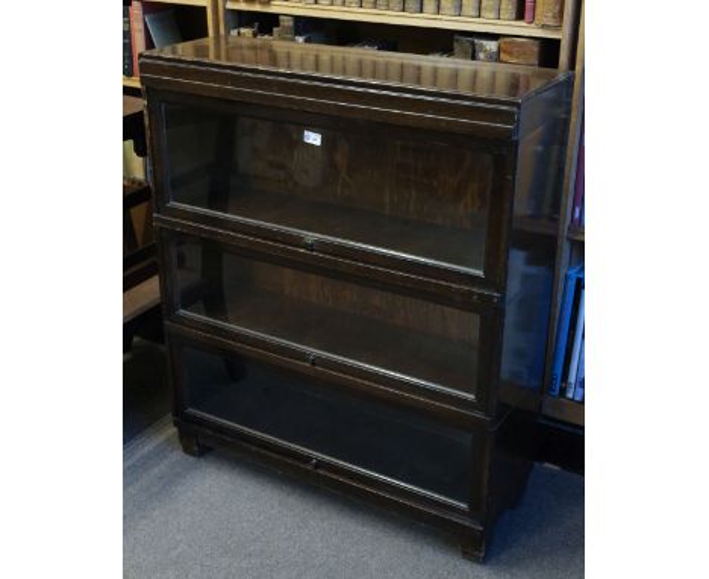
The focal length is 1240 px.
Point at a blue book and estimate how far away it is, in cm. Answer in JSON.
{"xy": [564, 328], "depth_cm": 284.9}
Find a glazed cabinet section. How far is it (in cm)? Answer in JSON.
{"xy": [335, 187], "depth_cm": 268.4}
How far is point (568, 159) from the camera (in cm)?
266.1
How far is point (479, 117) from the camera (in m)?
2.31
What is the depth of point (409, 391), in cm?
262.7
